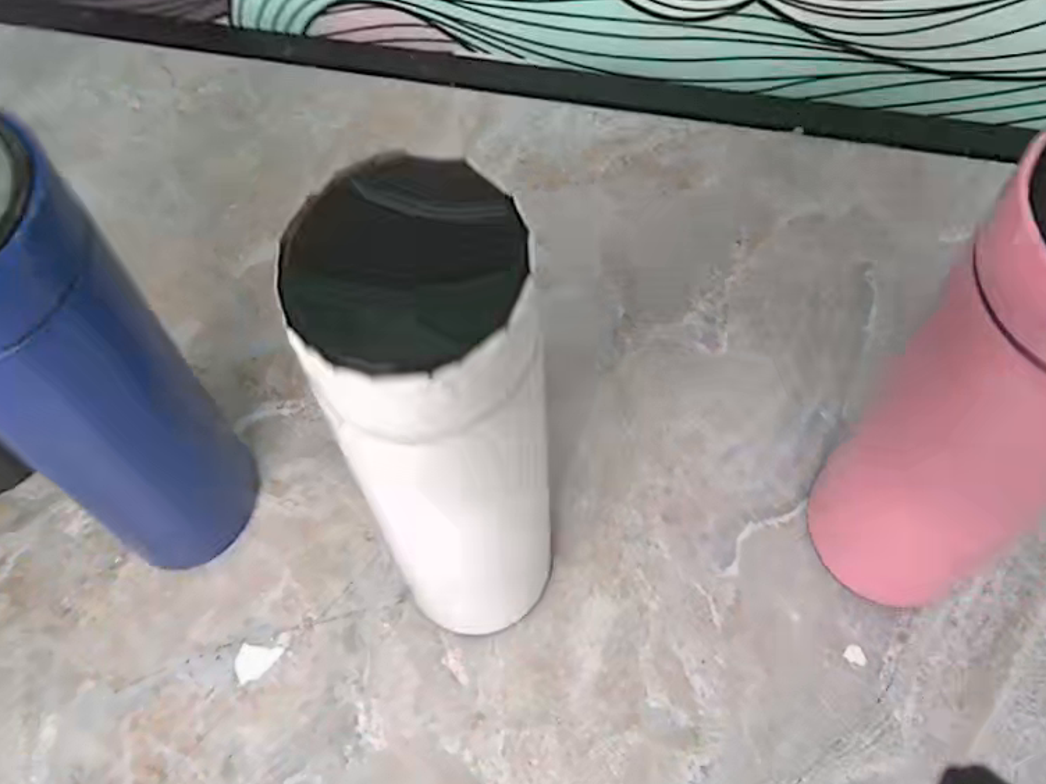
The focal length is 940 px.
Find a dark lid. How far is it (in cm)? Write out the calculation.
Pixel: (402, 255)
Edge pixels: (278, 264), (529, 264)
Apparent size = 529 − 278 = 251 px
Actual size ≈ 5.9 cm
Distance = focal length × actual size / apparent size = 940 × 5.9 / 251 = 22.1 cm
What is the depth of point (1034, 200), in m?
0.224
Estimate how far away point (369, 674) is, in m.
0.395
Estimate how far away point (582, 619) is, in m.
0.399
